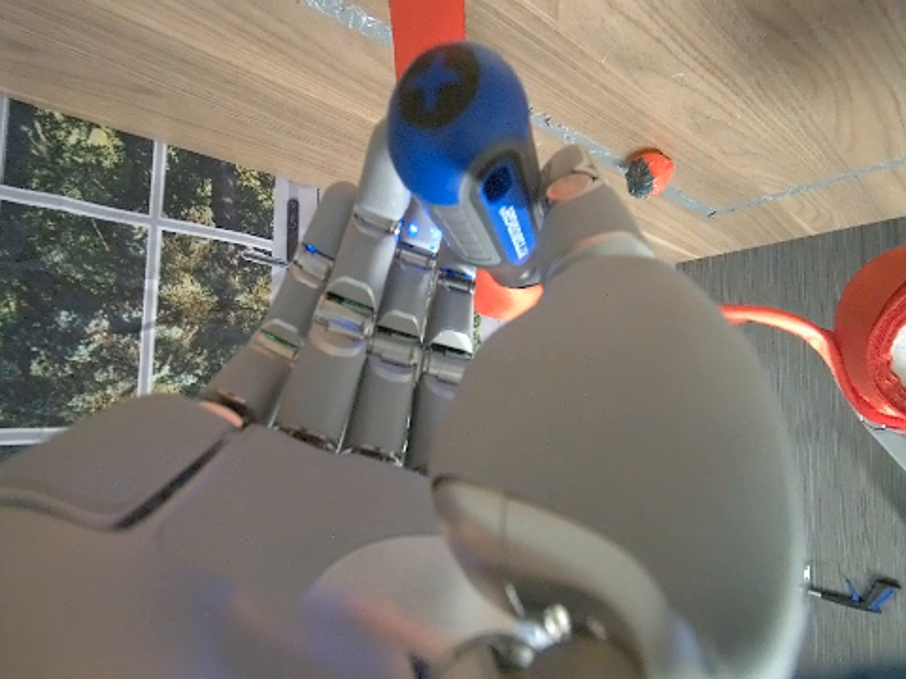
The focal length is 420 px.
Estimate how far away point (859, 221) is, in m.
0.617
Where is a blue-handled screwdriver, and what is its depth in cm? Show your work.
Pixel: (467, 140)
Opposite edges: (395, 168), (533, 146)
Apparent size = sqrt((533 - 395)^2 + (168 - 146)^2) = 140 px
Actual size ≈ 3.0 cm
Distance from the camera = focal length * actual size / apparent size = 420 * 3.0 / 140 = 9.0 cm
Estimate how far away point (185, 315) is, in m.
0.440
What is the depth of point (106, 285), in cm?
40.6
